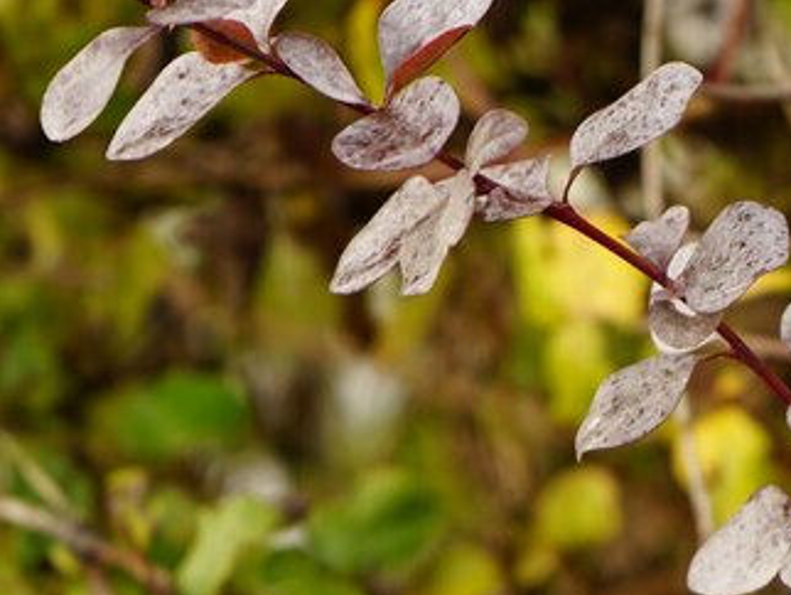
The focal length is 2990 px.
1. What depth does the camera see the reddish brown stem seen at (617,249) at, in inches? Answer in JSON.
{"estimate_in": 17.7}
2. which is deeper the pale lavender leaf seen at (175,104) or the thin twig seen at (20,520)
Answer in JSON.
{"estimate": "thin twig"}
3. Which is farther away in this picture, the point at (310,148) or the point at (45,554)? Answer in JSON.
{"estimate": "point at (310,148)"}
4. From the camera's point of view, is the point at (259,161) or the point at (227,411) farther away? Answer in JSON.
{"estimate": "point at (259,161)"}
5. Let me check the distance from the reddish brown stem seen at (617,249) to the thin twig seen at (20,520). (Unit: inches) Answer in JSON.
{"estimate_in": 11.6}
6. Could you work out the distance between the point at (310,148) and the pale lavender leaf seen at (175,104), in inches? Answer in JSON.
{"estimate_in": 19.0}
